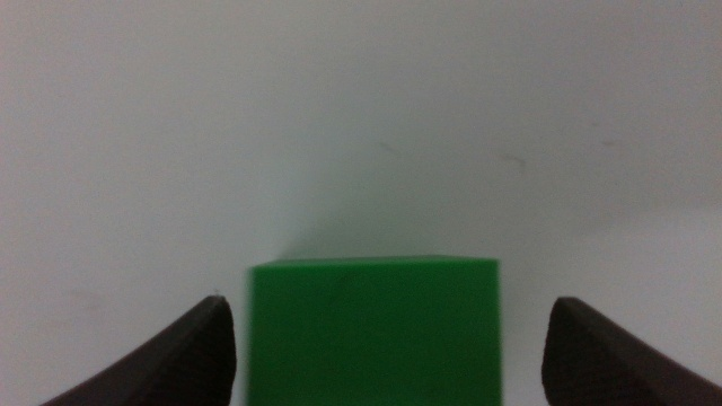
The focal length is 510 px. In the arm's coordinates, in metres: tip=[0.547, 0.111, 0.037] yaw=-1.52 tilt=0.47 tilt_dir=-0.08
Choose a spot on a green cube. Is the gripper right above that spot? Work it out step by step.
Green cube: at (375, 331)
Where the gripper would land: (389, 337)
Error right in the image ≈ -0.005 m
Error up in the image ≈ 0.003 m
Image right, in the arm's axes = (cos(yaw), sin(yaw)) = (cos(-1.52), sin(-1.52)) = (0.051, -0.999)
Image up, in the arm's axes = (-sin(yaw), cos(yaw)) = (0.999, 0.051)
Move = error right × image right + error up × image up = -0.005 × (0.051, -0.999) + 0.003 × (0.999, 0.051) = (0.003, 0.005) m
Target = tip + move = (0.547, 0.111) + (0.003, 0.005) = (0.550, 0.116) m
Distance to move = √(0.003² + 0.005²) = 0.006 m
Lined up (within 0.02 m)? 0.006 < 0.02, so yes
